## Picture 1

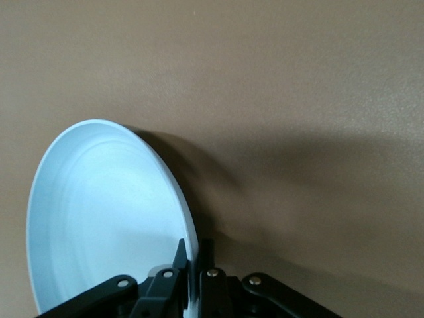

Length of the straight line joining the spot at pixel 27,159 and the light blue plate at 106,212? around 0.143 m
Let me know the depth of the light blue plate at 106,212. around 0.210 m
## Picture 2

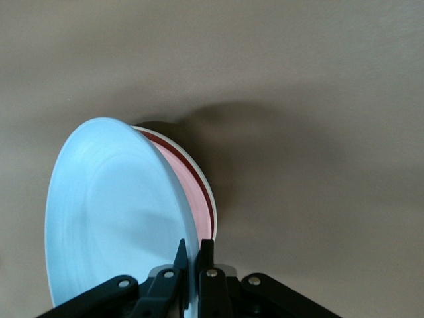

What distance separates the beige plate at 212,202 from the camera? around 0.246 m
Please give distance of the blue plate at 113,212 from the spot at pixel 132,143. around 0.069 m
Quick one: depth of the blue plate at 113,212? around 0.220 m
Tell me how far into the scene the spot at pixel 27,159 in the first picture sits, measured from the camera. around 0.279 m
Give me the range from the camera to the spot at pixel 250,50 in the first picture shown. around 0.154 m
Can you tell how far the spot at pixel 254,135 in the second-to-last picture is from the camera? around 0.157 m
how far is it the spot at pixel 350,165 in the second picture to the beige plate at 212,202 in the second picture around 0.128 m
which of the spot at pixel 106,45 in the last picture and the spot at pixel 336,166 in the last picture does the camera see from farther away the spot at pixel 106,45 in the last picture
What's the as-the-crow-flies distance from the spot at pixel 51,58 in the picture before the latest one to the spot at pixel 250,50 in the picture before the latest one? around 0.205 m
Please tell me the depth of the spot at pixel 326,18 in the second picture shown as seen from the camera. around 0.197 m
